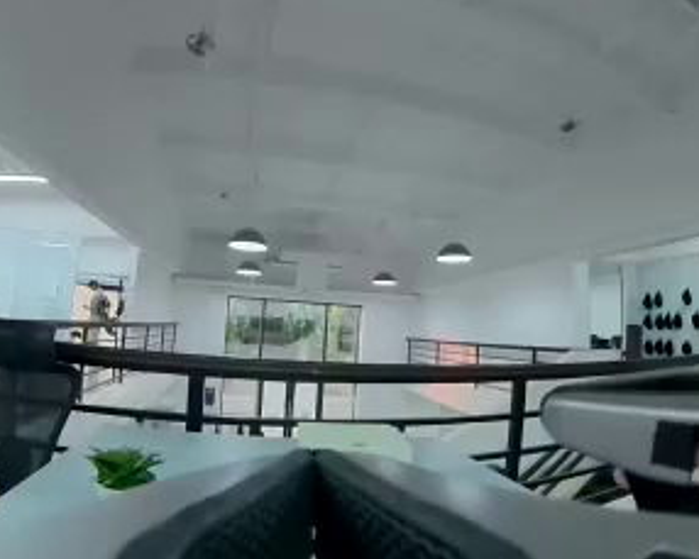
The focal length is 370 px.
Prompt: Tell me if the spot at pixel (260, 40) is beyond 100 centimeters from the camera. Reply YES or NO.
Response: YES.

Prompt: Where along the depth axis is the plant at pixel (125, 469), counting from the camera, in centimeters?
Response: 50.4 centimeters.

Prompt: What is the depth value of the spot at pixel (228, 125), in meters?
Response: 4.236 meters.

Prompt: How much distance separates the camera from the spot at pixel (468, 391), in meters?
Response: 6.428 meters.

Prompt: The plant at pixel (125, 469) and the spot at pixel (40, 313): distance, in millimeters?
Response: 5525 millimeters.

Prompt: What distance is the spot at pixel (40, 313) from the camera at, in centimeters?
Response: 423.3 centimeters.

